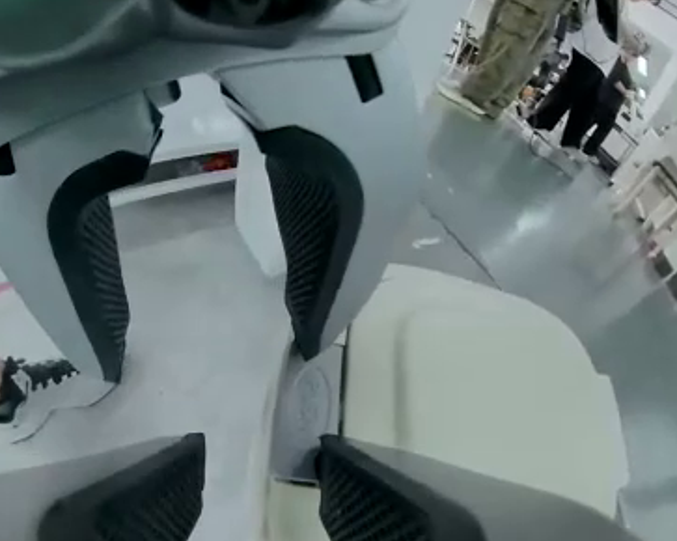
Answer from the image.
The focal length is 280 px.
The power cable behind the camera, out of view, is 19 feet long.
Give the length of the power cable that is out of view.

19 feet

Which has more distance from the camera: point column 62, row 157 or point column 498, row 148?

Point column 498, row 148 sits farther back.

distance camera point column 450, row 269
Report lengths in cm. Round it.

I'd say 46 cm.

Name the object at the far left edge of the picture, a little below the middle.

a black and white shoe

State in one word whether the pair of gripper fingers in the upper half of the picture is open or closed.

open

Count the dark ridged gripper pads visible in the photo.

four

